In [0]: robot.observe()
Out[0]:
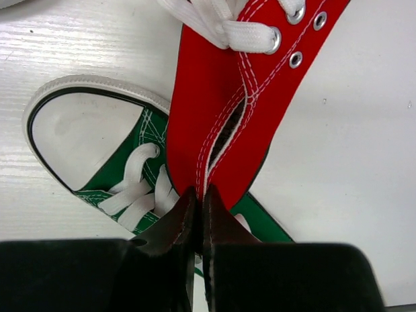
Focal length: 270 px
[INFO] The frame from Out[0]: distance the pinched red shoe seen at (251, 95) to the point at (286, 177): 124 mm
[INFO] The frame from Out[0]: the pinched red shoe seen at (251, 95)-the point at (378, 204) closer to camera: The pinched red shoe seen at (251, 95)
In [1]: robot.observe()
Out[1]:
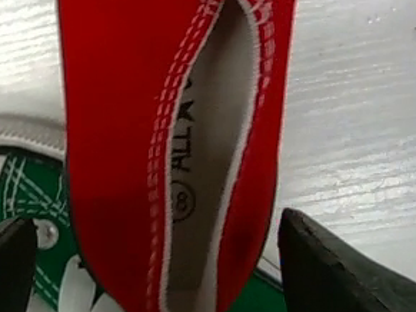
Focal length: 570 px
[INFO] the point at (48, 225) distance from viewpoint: 181 mm
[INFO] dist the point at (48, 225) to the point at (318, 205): 104 mm
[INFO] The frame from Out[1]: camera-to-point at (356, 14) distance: 210 mm
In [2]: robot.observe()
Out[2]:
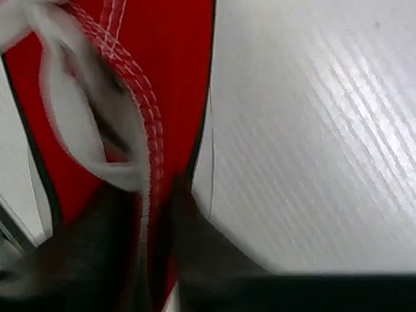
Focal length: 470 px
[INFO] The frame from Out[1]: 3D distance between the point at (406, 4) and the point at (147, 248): 133 mm
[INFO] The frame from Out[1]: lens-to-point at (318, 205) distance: 224 mm
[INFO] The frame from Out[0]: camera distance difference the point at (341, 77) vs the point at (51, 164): 46 mm
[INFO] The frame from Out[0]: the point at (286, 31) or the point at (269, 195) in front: The point at (286, 31)
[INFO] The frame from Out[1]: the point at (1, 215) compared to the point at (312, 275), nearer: The point at (312, 275)
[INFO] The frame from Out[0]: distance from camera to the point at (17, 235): 212 mm
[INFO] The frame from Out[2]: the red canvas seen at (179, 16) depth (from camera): 113 mm
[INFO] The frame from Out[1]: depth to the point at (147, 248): 150 mm
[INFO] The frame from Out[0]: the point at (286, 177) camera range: 236 mm
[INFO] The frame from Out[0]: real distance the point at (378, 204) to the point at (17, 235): 331 mm
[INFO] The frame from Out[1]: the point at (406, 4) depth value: 210 mm
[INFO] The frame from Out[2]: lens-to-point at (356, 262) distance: 187 mm
